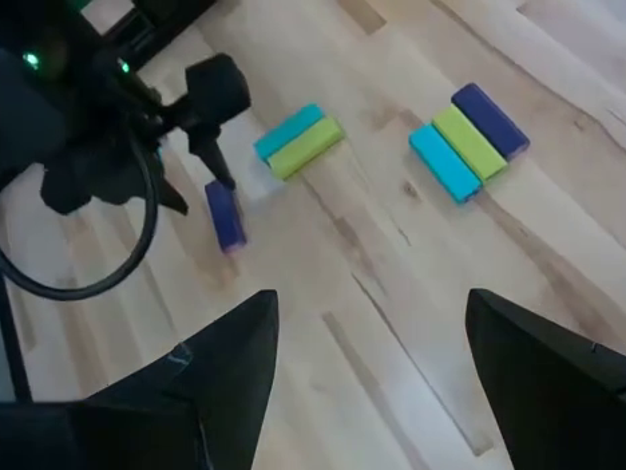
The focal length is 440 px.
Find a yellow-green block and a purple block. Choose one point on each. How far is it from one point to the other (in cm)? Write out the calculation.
Yellow-green block: pixel (324, 134), depth ≈ 41.3 cm
Purple block: pixel (472, 101), depth ≈ 37.1 cm
Offset in the image plane ≈ 13.0 cm
Depth offset = 41.3 − 37.1 = 4.2 cm
Distance = √(offset in the image plane² + depth offset²) = √(13.0² + 4.2²) = 13.7 cm
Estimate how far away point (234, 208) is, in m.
0.434
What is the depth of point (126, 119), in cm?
27.7
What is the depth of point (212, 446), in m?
0.063
